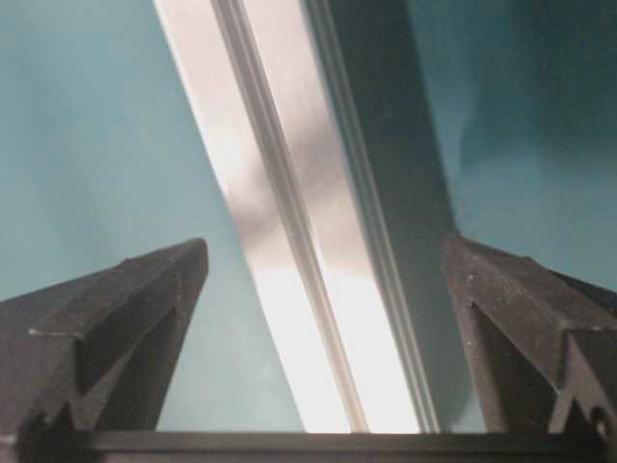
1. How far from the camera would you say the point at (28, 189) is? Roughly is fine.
Estimated at 0.20 metres.
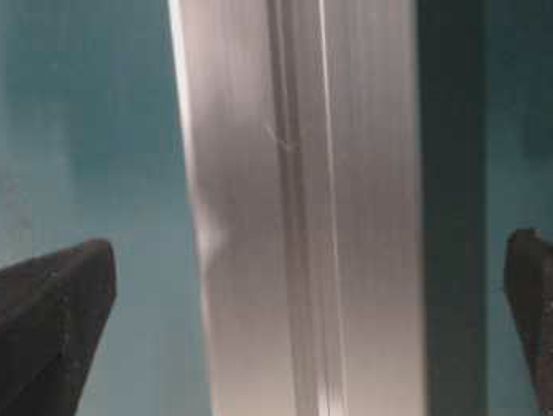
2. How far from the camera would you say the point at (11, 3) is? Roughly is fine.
Estimated at 0.17 metres.
